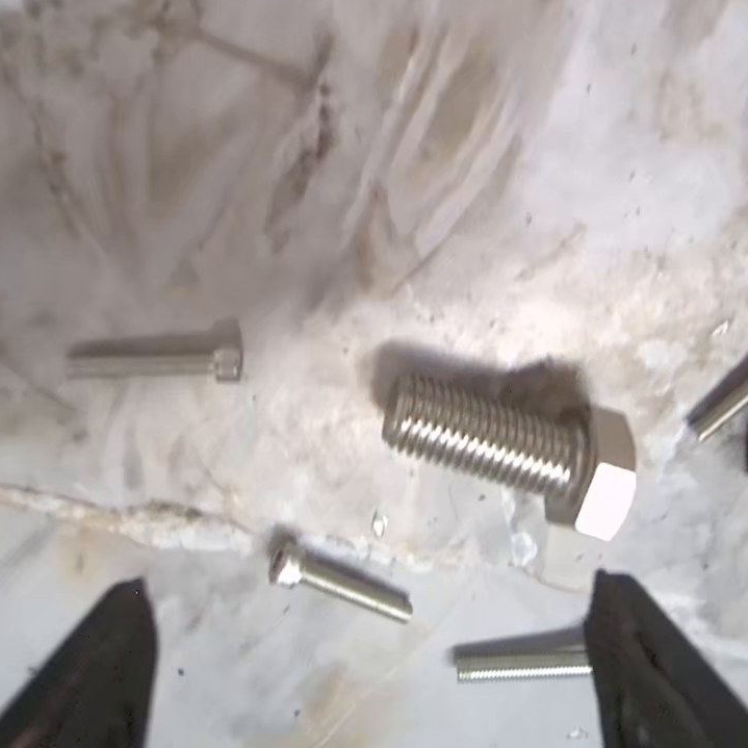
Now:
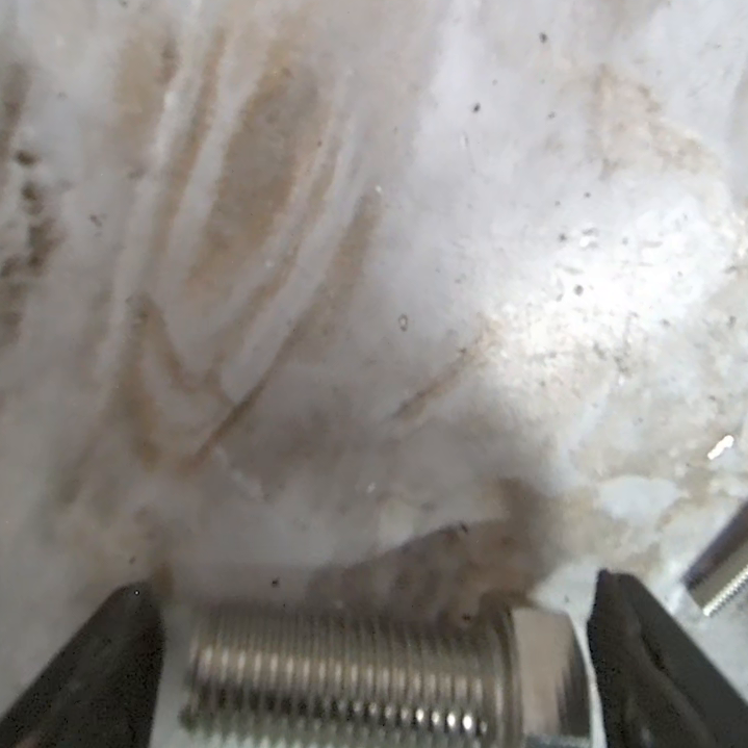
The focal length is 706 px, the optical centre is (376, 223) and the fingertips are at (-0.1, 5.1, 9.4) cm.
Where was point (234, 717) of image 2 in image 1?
[416, 441]
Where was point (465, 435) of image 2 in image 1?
[558, 297]
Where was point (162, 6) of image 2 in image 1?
[414, 9]
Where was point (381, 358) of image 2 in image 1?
[512, 240]
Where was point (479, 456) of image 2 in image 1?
[565, 312]
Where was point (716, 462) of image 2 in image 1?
[715, 339]
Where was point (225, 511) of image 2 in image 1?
[406, 326]
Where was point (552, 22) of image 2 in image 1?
[640, 40]
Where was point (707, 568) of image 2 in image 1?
[703, 411]
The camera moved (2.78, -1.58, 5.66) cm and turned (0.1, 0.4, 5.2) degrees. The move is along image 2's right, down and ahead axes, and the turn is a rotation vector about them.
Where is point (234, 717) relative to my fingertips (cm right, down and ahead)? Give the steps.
In image 1: (416, 441)
Lens distortion: small
Corrected for the turn = (416, 441) rotated by (-0.1, -0.4, -5.2) degrees = (431, 438)
Shift in y = 438 - 717 = -279 px
Pixels from centre = 438 - 223 = 215 px
Depth = (focal length * move down - pixels from centre * move ahead) / shift = (706 * (-1.58) - 215 * 5.66) / (-279) = (-1115.48 - 1216.9) / (-279) = -2332.38 / (-279) = 8.4 cm
Right of the camera ≈ -1.7 cm
Down from the camera ≈ 5.5 cm
Offset = (right, down, depth) - fingertips = (-1.7, 5.5, 8.4) - (-0.1, 5.1, 9.4) = (-1.6, 0.4, -1.0) cm
Is that point where the fingertips would close? yes
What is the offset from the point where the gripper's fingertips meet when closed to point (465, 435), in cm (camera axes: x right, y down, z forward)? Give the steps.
In image 1: (558, 297)
Lens distortion: small
Corrected for the turn = (558, 297) rotated by (-0.1, -0.4, -5.2) degrees = (559, 282)
Shift in y = 282 - 435 = -153 px
Pixels from centre = 282 - 223 = 59 px
Depth = (focal length * move down - pixels from centre * move ahead) / shift = (706 * (-1.58) - 59 * 5.66) / (-153) = (-1115.48 - 333.94) / (-153) = -1449.42 / (-153) = 9.5 cm
Right of the camera ≈ 1.2 cm
Down from the camera ≈ 2.6 cm
Offset = (right, down, depth) - fingertips = (1.2, 2.6, 9.5) - (-0.1, 5.1, 9.4) = (1.3, -2.5, 0.1) cm
Is that point where the fingertips would close? no
